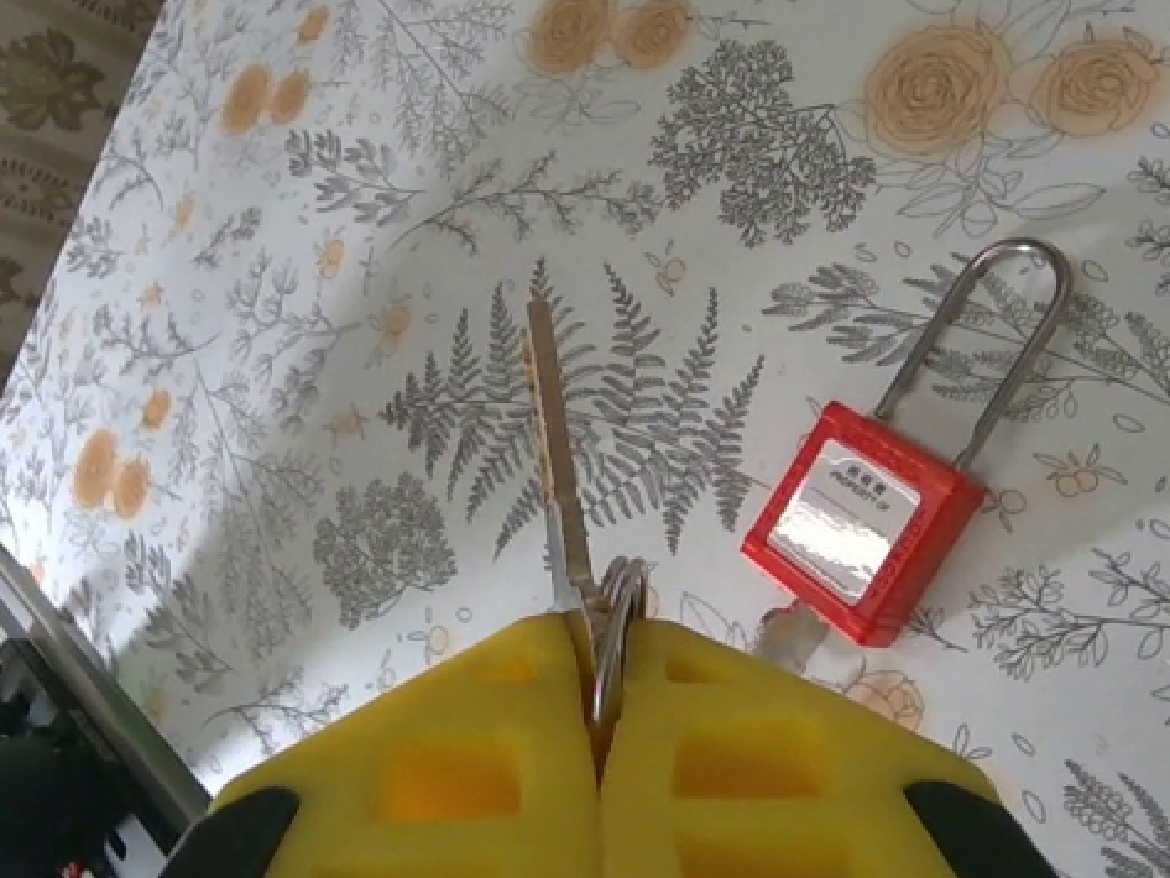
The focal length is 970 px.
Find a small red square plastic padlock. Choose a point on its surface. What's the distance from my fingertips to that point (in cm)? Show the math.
Where the fingertips would meet: at (600, 676), depth ≈ 9.3 cm
Small red square plastic padlock: at (859, 525), depth ≈ 22.4 cm
Ahead = object depth - fingertip depth = 22.4 - 9.3 = 13.1 cm
Right of the fingertips ≈ 6.2 cm
Down from the fingertips ≈ 1.5 cm
Total distance = sqrt(ahead^2 + right^2 + down^2) = sqrt(13.1^2 + 6.2^2 + 1.5^2) = 14.6 cm
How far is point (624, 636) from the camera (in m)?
0.085
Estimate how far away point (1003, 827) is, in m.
0.059
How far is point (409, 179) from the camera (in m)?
0.396
